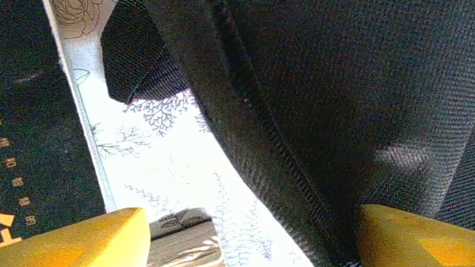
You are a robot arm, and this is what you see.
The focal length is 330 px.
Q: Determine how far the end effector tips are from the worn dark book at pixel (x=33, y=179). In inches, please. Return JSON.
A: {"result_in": 4}
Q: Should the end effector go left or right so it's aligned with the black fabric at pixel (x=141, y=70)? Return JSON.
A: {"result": "left"}
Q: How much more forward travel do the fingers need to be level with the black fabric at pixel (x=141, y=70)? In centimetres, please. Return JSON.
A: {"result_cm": 6}
